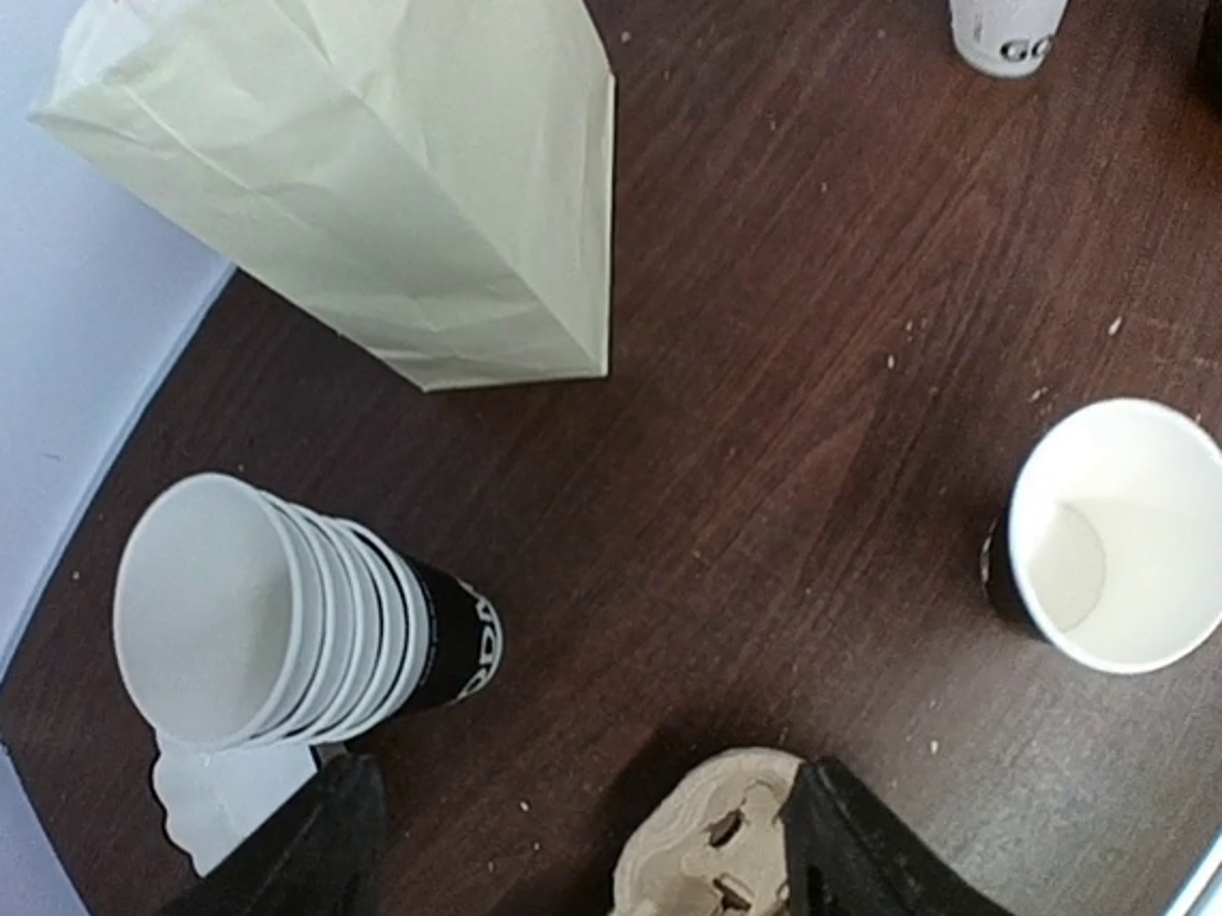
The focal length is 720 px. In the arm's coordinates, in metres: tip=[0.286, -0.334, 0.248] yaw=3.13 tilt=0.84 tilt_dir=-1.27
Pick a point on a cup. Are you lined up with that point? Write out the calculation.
Cup: pixel (1111, 555)
Where the gripper would land if lowered straight down: (753, 718)
Offset right in the image ≈ 0.171 m
Offset up in the image ≈ 0.056 m
Image right, in the arm's axes = (cos(yaw), sin(yaw)) = (cos(3.13), sin(3.13)) = (-1.000, 0.012)
Image up, in the arm's axes = (-sin(yaw), cos(yaw)) = (-0.012, -1.000)
Move = offset right × image right + offset up × image up = 0.171 × (-1.000, 0.012) + 0.056 × (-0.012, -1.000) = (-0.172, -0.054) m
Goal = tip + move = (0.286, -0.334) + (-0.172, -0.054) = (0.114, -0.388) m
Distance to move = √((-0.172)² + (-0.054)²) = 0.180 m
Lined up (within 0.02 m)? 0.180 ≥ 0.02, so no
